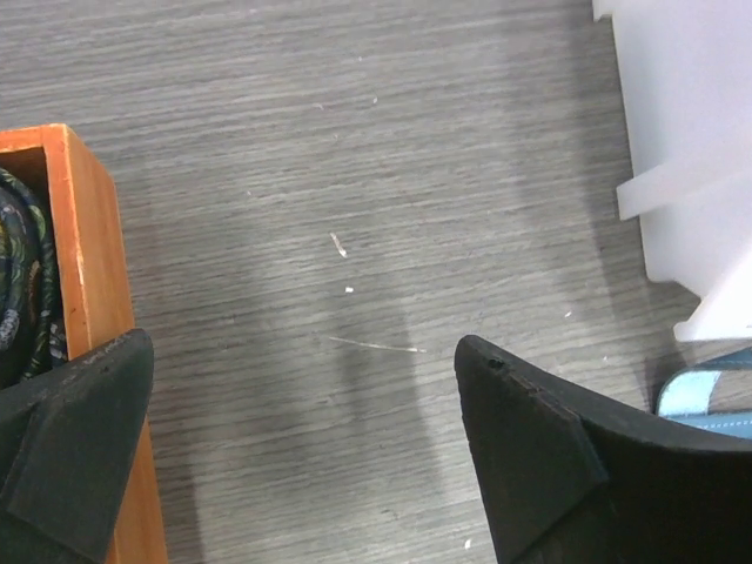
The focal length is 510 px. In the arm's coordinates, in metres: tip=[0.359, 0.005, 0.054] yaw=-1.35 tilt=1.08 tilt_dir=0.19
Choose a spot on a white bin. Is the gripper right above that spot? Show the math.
White bin: pixel (714, 53)
Where the gripper would land: (299, 355)
Offset right in the picture ~ 0.131 m
Offset up in the picture ~ 0.092 m
Picture right, in the arm's axes = (cos(yaw), sin(yaw)) = (cos(-1.35), sin(-1.35)) = (0.219, -0.976)
Picture up, in the arm's axes = (-sin(yaw), cos(yaw)) = (0.976, 0.219)
Move = offset right * picture right + offset up * picture up = 0.131 * (0.219, -0.976) + 0.092 * (0.976, 0.219) = (0.118, -0.108) m
Target = tip + move = (0.359, 0.005) + (0.118, -0.108) = (0.477, -0.103) m
Length of the move = sqrt(0.118**2 + (-0.108)**2) = 0.160 m
Lined up (within 0.02 m)? 0.160 >= 0.02, so no
